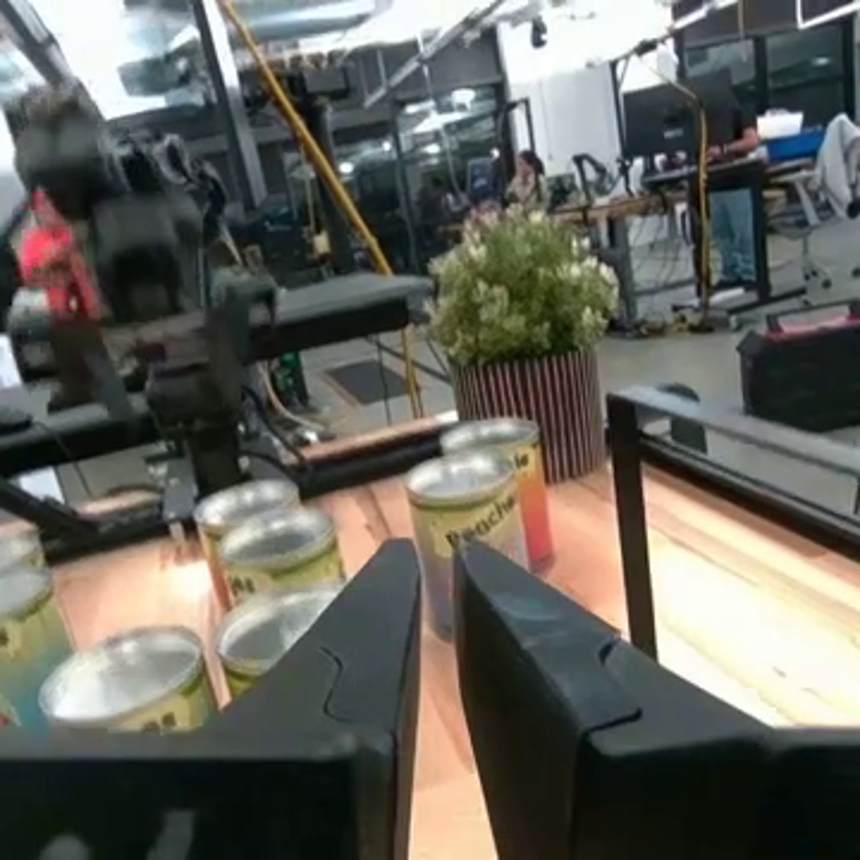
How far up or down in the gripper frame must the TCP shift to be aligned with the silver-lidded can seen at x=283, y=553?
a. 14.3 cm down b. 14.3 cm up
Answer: a
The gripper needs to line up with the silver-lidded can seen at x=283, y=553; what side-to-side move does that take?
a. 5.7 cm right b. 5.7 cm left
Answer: b
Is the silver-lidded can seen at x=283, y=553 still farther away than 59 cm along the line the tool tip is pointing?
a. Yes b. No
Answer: b
